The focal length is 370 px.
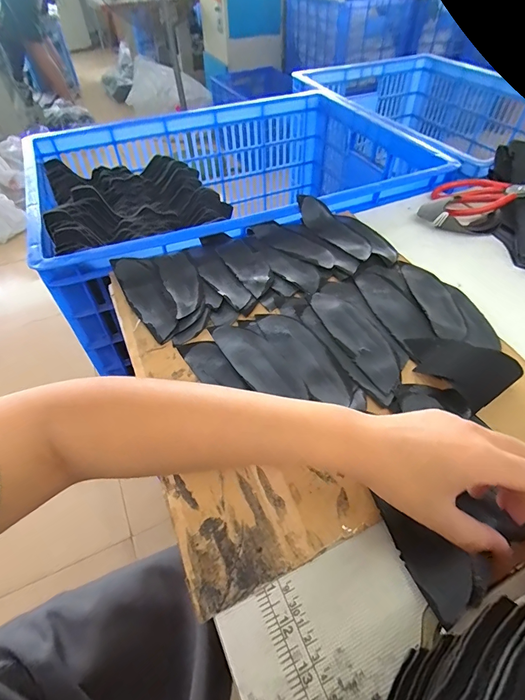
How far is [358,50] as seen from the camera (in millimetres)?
2116

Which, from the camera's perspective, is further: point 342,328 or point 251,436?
point 342,328

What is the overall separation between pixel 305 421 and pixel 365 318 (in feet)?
0.678

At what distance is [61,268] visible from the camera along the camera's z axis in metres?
0.453

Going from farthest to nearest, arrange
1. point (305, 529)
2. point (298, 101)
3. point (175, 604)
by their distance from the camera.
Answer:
point (298, 101)
point (175, 604)
point (305, 529)

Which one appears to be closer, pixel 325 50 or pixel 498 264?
pixel 498 264

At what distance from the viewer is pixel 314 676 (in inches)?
8.86

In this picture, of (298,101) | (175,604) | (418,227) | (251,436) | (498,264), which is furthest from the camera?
(298,101)

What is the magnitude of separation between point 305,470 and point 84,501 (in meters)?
0.946

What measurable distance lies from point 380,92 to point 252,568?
134.4 centimetres

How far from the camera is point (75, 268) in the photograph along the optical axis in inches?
18.25

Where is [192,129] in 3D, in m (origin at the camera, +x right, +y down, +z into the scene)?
(-0.155, -0.492, 0.832)

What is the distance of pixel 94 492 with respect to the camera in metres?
1.027

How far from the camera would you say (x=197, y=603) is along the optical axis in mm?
245

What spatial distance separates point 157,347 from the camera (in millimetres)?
393

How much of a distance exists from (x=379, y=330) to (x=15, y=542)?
108.5 cm

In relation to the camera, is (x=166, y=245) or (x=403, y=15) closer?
(x=166, y=245)

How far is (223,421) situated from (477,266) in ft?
1.341

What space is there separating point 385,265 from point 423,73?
3.463 ft

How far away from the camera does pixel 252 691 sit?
221 mm

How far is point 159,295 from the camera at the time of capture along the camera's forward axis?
43.9 centimetres

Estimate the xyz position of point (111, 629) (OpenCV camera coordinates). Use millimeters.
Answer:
(-146, 270, 360)

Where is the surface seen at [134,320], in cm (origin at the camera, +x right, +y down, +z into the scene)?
(-14.3, -3.3, 41.8)
